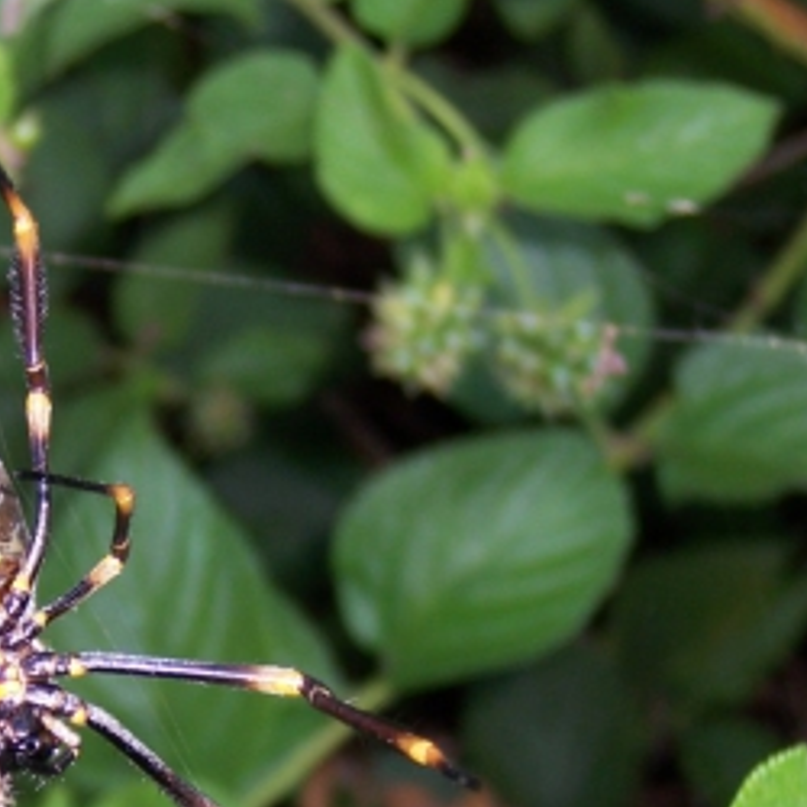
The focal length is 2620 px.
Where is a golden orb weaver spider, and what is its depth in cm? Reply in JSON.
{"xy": [17, 676], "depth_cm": 26.3}
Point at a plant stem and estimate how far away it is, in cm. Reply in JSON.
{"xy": [769, 279], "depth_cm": 31.8}
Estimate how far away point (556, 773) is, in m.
0.360
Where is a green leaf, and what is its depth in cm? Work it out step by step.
Pixel: (175, 608)
Edge pixels: (88, 401), (253, 789)
Apparent size = √((253 - 88)² + (789 - 401)²) = 422 px
True size ≈ 4.8 cm
Depth = focal length · true size / apparent size = 2620 · 4.8 / 422 = 29.8 cm
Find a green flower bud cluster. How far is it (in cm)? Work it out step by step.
Pixel: (511, 340)
Edge pixels: (372, 314), (621, 372)
Apparent size = √((621 - 372)² + (372 - 314)²) = 256 px
True size ≈ 2.9 cm
Depth = focal length · true size / apparent size = 2620 · 2.9 / 256 = 29.7 cm
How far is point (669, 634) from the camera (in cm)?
36.3
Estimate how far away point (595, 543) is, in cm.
30.2
